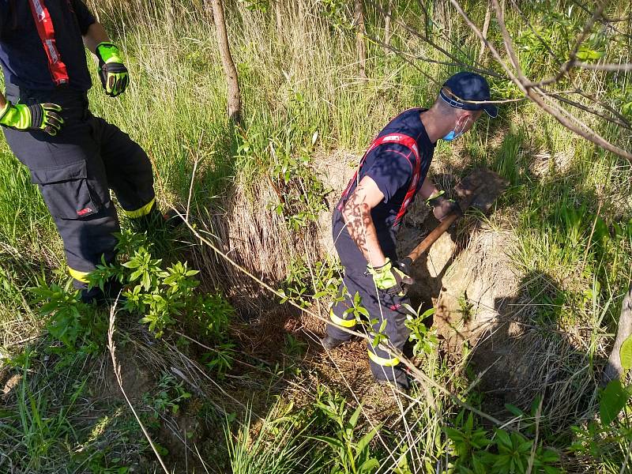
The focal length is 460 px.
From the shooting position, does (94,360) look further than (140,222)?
No

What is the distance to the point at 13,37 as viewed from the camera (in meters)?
2.20

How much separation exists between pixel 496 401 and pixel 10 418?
2.64 meters

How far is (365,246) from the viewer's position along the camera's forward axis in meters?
2.36

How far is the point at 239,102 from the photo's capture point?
11.5ft

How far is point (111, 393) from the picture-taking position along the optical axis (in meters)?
2.31

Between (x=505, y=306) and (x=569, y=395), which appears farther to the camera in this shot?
(x=505, y=306)

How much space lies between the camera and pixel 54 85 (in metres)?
2.35

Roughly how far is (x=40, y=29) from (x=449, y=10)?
3429 millimetres

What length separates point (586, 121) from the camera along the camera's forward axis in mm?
3232

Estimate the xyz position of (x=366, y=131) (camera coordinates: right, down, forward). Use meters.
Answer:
(0.39, -0.80, 3.49)

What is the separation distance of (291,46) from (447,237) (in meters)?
2.08

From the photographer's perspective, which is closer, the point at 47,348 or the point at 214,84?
the point at 47,348

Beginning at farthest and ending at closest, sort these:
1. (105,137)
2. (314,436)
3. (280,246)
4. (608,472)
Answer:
(280,246), (105,137), (314,436), (608,472)

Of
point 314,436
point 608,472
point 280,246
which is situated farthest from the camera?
point 280,246

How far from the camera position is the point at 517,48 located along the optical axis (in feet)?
12.1

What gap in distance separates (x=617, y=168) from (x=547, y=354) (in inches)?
52.6

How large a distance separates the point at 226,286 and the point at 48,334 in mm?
1181

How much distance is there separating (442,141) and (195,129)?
6.15 feet

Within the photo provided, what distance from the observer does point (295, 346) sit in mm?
3215

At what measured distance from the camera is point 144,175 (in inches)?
118

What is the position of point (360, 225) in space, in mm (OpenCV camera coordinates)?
(224, -57, 2301)

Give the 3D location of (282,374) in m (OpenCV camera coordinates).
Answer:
(-0.22, 0.90, 3.01)
